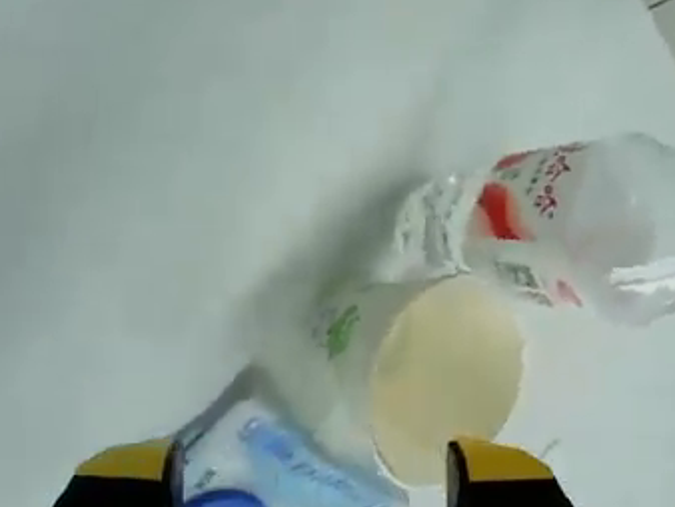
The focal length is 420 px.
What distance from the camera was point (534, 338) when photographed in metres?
0.251

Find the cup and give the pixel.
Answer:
(442,378)

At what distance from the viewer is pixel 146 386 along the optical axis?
0.167 m

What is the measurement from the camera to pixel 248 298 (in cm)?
18.4

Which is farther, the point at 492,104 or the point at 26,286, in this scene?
the point at 492,104

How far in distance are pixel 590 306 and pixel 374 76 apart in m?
0.151

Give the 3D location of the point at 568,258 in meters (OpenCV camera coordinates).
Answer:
(0.067, 0.001, 0.109)

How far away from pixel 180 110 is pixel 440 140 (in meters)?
0.134

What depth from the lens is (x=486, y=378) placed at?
0.138 m

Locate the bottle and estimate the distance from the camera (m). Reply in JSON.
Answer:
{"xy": [580, 230], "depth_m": 0.104}

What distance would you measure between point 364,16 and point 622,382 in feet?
1.169

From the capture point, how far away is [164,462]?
86 mm

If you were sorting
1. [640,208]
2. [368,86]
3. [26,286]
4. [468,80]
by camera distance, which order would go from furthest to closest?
[468,80] → [368,86] → [26,286] → [640,208]

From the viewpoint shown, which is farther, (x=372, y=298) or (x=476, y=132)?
(x=476, y=132)

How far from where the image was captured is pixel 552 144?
0.254m

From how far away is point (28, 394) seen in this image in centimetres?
14.6

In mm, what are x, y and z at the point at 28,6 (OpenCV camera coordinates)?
(-145, -120, 136)

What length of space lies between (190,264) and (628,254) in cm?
16.2

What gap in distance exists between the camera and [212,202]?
0.176 m
